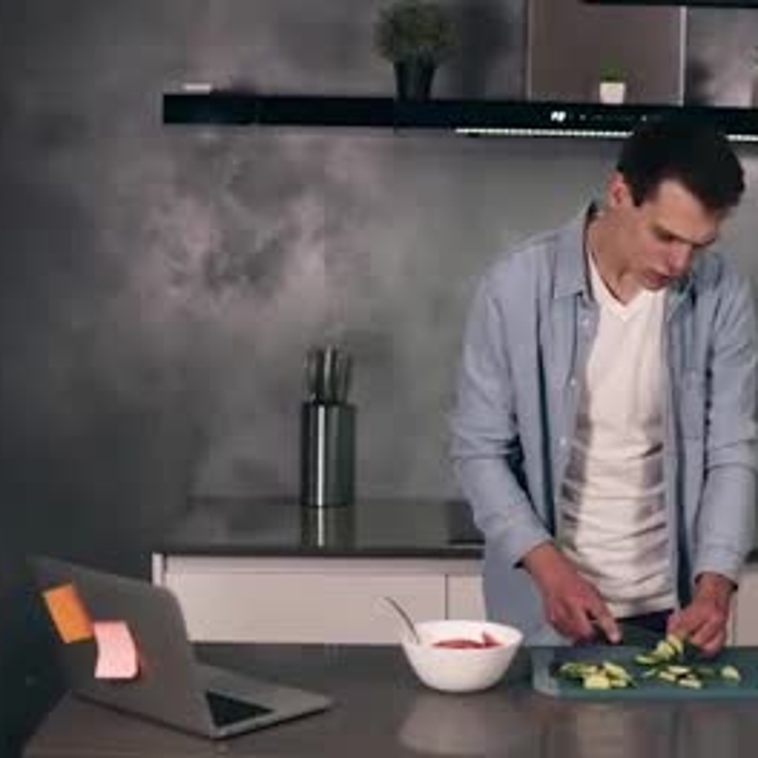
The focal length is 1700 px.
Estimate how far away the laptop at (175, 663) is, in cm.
203.3
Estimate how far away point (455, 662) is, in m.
2.15
